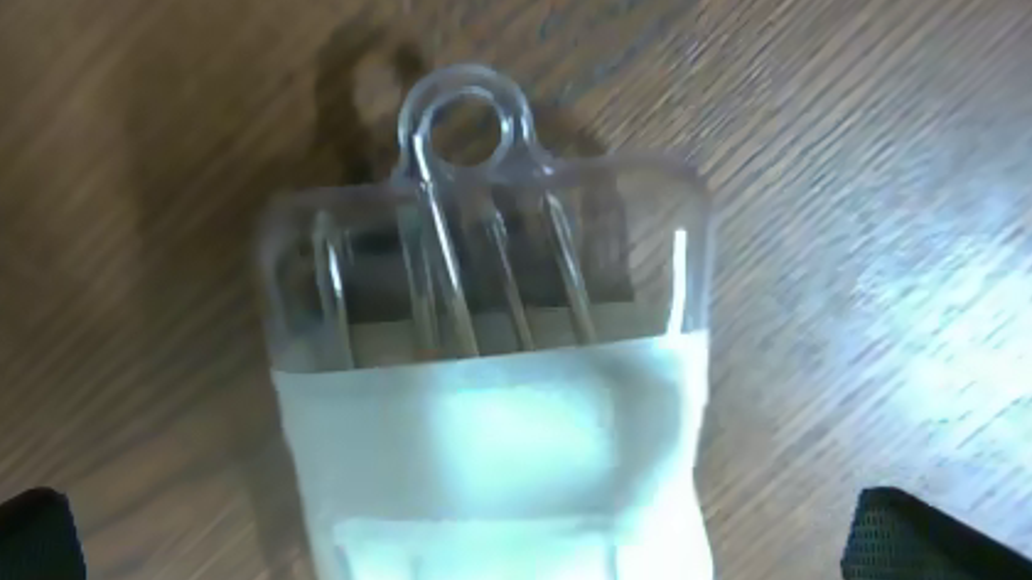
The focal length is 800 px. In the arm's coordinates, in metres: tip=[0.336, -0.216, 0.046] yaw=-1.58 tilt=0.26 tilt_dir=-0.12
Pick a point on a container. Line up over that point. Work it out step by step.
Container: at (487, 288)
Spot straight below the gripper: (445, 450)
Offset right in the picture: about 0.008 m
Offset up in the picture: about 0.017 m
Picture right, in the arm's axes = (cos(yaw), sin(yaw)) = (cos(-1.58), sin(-1.58)) = (-0.009, -1.000)
Picture up, in the arm's axes = (-sin(yaw), cos(yaw)) = (1.000, -0.009)
Move = offset right * picture right + offset up * picture up = 0.008 * (-0.009, -1.000) + 0.017 * (1.000, -0.009) = (0.017, -0.008) m
New position = tip + move = (0.336, -0.216) + (0.017, -0.008) = (0.353, -0.224) m
Distance to move = sqrt(0.017^2 + (-0.008)^2) = 0.019 m
Lined up already (within 0.02 m)? 0.019 < 0.02, so yes
